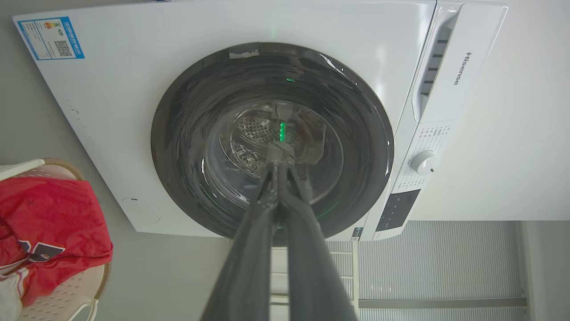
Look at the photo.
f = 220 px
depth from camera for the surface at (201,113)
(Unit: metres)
It's 0.412 m away.
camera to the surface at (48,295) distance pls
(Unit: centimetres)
The depth is 38.5 cm.
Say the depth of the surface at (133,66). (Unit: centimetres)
About 39.6 cm.
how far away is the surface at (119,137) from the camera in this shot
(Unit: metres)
Around 0.492 m.
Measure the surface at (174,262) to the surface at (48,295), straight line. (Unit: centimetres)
roughly 59.1 cm
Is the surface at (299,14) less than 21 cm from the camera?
no
